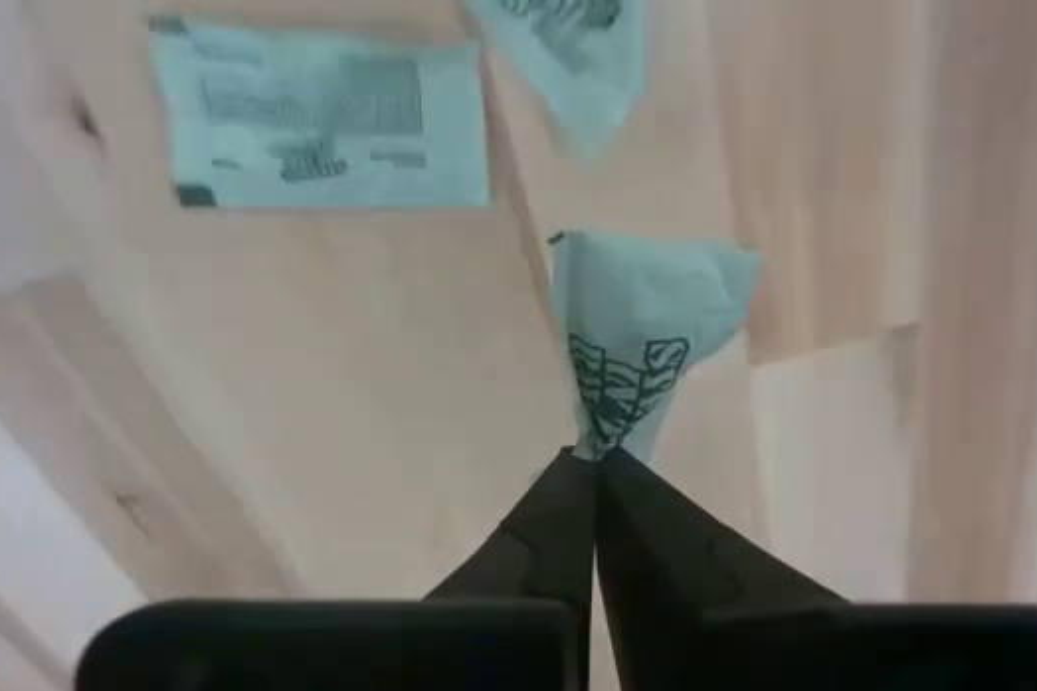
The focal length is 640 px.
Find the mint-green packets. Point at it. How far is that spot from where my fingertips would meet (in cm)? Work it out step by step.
Where the fingertips would meet: pixel (593, 470), depth ≈ 10.9 cm
Mint-green packets: pixel (323, 115), depth ≈ 12.0 cm
Forward = object depth − fingertip depth = 12.0 − 10.9 = 1.1 cm
Right of the fingertips ≈ -5.0 cm
Down from the fingertips ≈ -6.5 cm
Straight-line distance = √(forward² + right² + down²) = √(1.1² + (-5.0)² + (-6.5)²) = 8.3 cm
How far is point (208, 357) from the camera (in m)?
0.143
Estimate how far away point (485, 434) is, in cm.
15.9
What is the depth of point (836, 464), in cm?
17.5
